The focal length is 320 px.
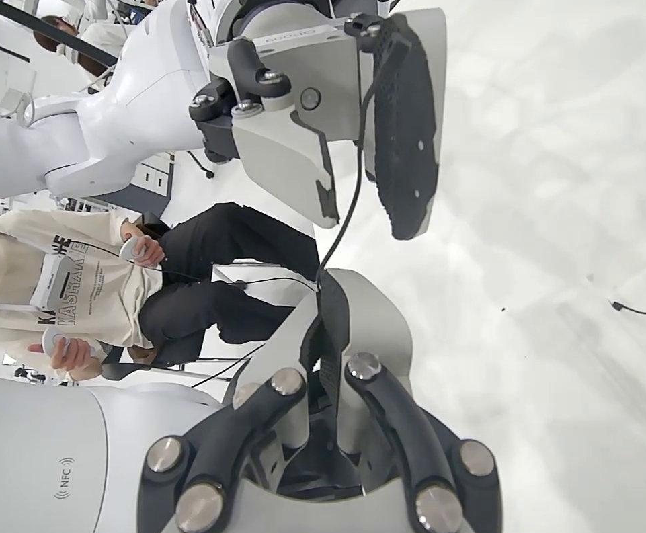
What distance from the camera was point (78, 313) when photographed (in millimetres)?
838

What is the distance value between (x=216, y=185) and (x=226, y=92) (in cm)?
179.8

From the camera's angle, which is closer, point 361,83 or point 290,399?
point 290,399

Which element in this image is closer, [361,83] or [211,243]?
[361,83]

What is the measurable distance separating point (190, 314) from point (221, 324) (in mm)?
93

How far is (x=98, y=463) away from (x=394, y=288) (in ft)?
1.156

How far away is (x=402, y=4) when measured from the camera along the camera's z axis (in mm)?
340

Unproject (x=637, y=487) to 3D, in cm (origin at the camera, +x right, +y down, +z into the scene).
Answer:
(15.6, 11.1, 14.2)

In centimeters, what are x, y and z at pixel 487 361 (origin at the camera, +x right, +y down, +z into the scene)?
(10.9, 6.4, 21.0)

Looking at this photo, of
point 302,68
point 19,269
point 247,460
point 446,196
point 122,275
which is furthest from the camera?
point 122,275

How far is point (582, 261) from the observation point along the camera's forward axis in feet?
0.593

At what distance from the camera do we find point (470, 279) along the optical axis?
23.0 cm

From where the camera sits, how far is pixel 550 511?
0.167 metres

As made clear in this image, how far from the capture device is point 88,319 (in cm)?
85.3

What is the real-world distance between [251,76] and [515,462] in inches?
9.53

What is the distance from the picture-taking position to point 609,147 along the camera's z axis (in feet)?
0.590

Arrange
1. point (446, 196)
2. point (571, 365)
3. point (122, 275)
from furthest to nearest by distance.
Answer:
point (122, 275)
point (446, 196)
point (571, 365)

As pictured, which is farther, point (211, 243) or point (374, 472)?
point (211, 243)

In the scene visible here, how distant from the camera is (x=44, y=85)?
307.6 centimetres

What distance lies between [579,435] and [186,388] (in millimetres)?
467

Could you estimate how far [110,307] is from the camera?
886mm

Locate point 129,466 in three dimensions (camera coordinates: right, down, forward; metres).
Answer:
(-0.211, 0.217, 0.344)

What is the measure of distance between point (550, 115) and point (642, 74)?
0.054 m
